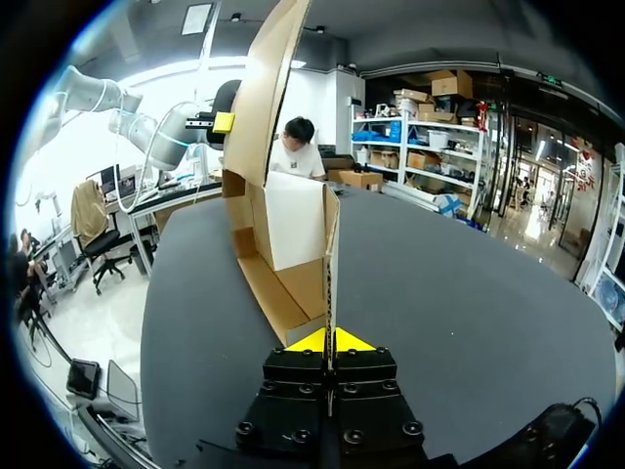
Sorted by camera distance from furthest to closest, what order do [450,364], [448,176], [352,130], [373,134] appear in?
[352,130]
[373,134]
[448,176]
[450,364]

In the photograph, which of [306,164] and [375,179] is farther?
[375,179]

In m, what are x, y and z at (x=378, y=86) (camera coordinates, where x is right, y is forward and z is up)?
(0.974, 2.949, 3.167)

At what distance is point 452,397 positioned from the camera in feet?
0.376

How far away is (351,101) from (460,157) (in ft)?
7.282

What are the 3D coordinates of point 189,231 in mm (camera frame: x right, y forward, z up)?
(-327, 407, 46)

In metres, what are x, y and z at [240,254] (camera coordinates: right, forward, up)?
(-0.137, 0.303, -0.006)

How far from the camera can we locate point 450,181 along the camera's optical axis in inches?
84.07

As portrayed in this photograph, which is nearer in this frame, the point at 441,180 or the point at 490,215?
the point at 490,215

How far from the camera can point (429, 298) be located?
229 mm

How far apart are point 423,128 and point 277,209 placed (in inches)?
121.93

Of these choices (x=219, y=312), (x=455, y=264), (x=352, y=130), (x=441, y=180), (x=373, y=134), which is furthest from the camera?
(x=352, y=130)

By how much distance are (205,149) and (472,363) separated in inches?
60.57

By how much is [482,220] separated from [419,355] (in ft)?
8.619

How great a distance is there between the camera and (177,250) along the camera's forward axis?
0.323m

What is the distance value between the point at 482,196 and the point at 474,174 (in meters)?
0.308

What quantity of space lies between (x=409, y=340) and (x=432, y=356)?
0.029 meters

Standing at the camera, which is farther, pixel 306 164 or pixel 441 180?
pixel 441 180

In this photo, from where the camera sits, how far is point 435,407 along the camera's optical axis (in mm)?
110

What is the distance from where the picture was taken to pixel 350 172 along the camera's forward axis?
2.134 m

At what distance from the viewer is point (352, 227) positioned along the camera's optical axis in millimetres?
425

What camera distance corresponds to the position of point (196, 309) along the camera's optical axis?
202mm

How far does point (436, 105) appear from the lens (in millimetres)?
1892
